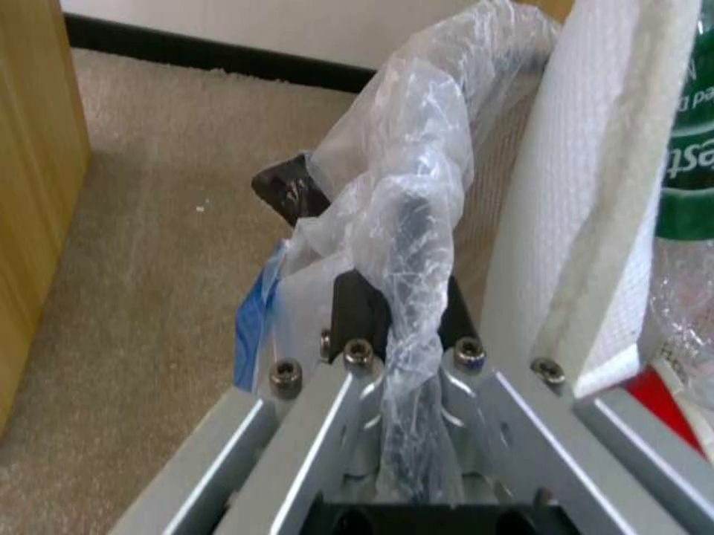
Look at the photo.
**Let me check the distance from pixel (56, 33) to the liner at (405, 186).**
53.5 cm.

**Find the distance between the liner at (405, 186) and the camera.**
11.6 cm.

**How far is pixel (213, 232) from where the picture was taken?**
53.5 cm.

**Is pixel (201, 276) at a shallower depth than pixel (364, 373)? Return a boolean.**
False

**Is pixel (546, 224) nearer to the point the photo was taken from than pixel (56, 33)? Return a boolean.**
True

**how far between pixel (546, 224) and pixel (364, 373)**
7.2 cm.

**At what distance from the camera does pixel (262, 102) appear?**
76.4 cm.

**What's the distance between pixel (213, 232) and pixel (70, 316)?**
18.9 cm.

